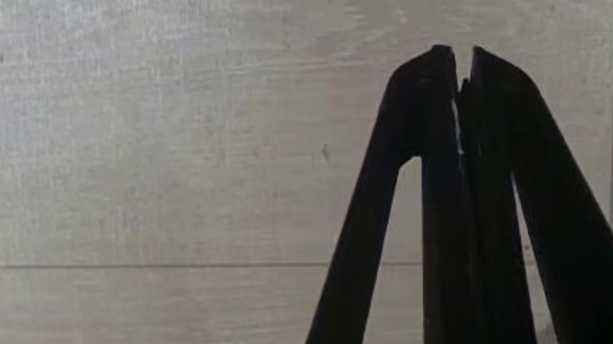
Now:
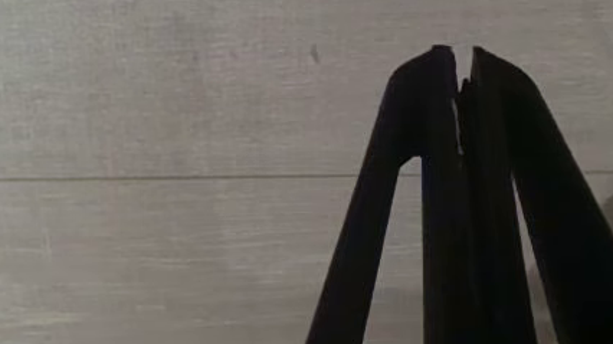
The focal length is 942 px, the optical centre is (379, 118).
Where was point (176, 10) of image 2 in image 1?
[207, 113]
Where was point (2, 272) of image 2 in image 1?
out of view
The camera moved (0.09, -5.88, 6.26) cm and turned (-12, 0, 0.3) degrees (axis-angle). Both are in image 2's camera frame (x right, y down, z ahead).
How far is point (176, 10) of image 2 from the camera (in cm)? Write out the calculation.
Match in image 1: (207, 113)
Lens distortion: small
With the camera's turn undone = (207, 113) rotated by (12, 0, -0.3) degrees = (202, -87)
Disparity in y = -87 - 10 = -97 px
Pixels from centre = -87 - 118 = -205 px
Depth = (focal length * move down - pixels from centre * move ahead) / disparity = (942 * (-5.88) - (-205) * 6.26) / (-97) = (-5538.96 - (-1283.3)) / (-97) = -4255.66 / (-97) = 43.9 cm
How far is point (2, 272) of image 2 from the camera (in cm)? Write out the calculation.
Match in image 1: out of view, so can't triangulate
Depth: about 50.2 cm
